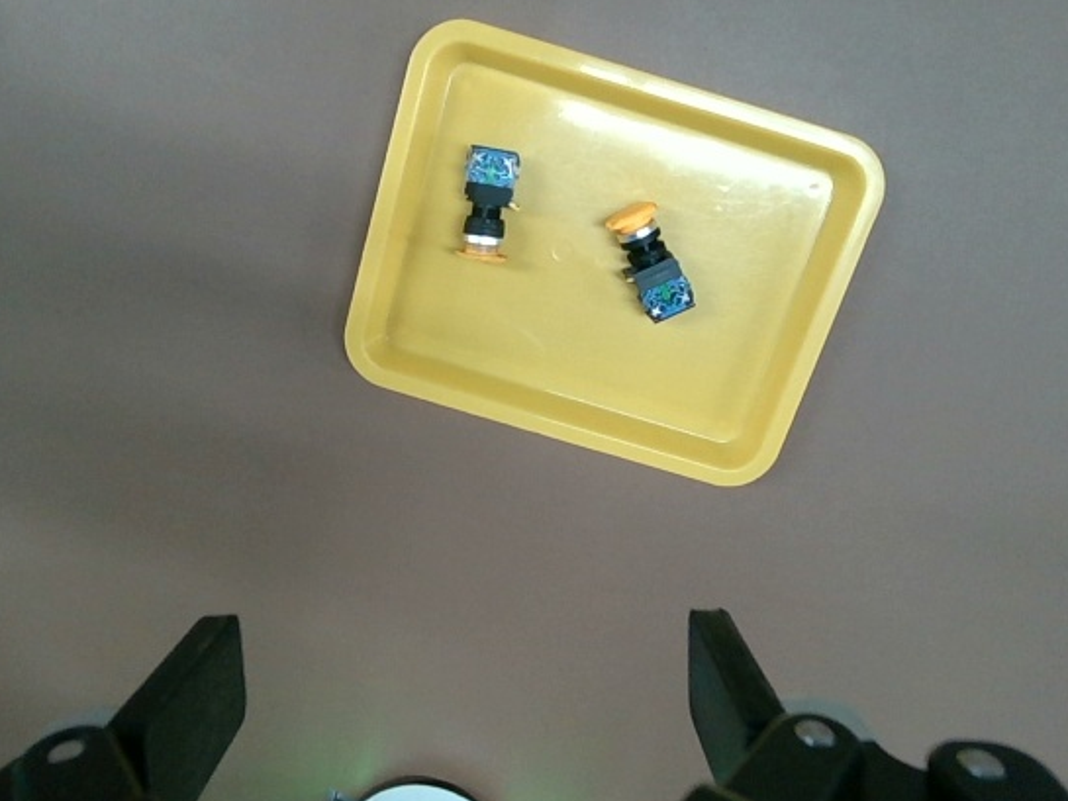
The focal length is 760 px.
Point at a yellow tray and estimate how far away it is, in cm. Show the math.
Pixel: (539, 343)
Opposite edges: (379, 188), (827, 325)
Size in pixels = sqrt((827 - 379)^2 + (325 - 188)^2) = 468 px
True size: about 33.0 cm
Depth = focal length * true size / size in pixels = 760 * 33.0 / 468 = 53.6 cm
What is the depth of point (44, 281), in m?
0.590
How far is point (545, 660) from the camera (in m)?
0.638
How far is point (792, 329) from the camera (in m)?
0.553
